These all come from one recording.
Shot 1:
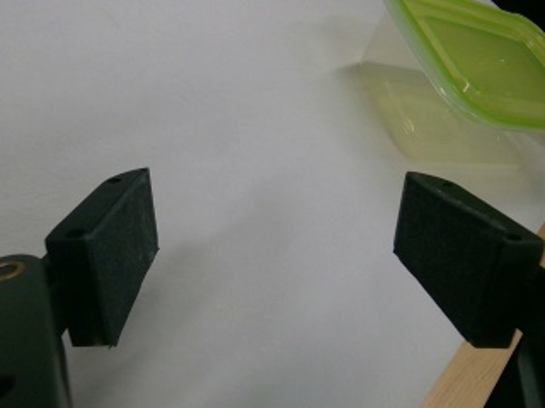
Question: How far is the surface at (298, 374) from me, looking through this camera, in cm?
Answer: Around 12.6 centimetres

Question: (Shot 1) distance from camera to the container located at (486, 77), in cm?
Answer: Around 20.2 centimetres

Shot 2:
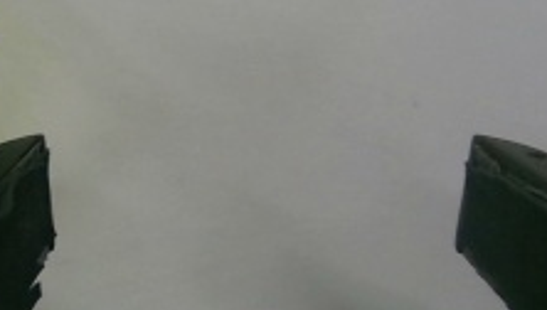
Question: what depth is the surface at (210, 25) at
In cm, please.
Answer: Around 18.4 centimetres

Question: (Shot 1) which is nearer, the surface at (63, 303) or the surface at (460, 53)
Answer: The surface at (63, 303)

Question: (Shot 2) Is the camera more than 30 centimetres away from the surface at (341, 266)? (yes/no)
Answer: No

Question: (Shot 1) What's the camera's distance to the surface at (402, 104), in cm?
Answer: Around 24.8 centimetres

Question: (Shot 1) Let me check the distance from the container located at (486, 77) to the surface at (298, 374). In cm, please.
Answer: Around 18.1 centimetres

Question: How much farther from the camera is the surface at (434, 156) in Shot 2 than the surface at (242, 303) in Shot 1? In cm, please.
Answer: 3.1 centimetres

